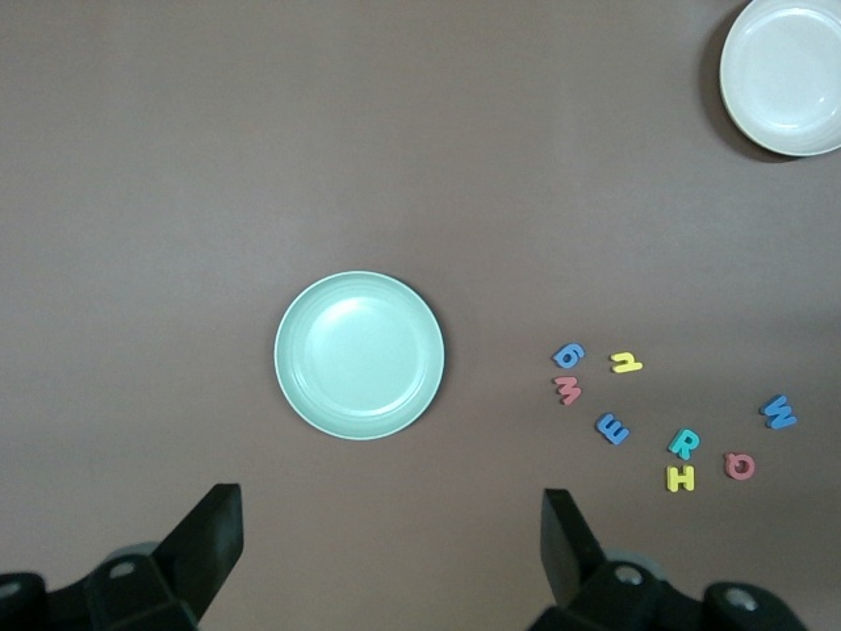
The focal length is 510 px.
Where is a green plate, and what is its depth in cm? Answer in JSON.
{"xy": [360, 342], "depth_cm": 61.8}
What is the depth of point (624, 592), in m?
0.100
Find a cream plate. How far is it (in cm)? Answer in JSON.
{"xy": [781, 55], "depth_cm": 60.1}
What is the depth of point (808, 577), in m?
0.652
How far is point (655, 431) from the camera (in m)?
0.634
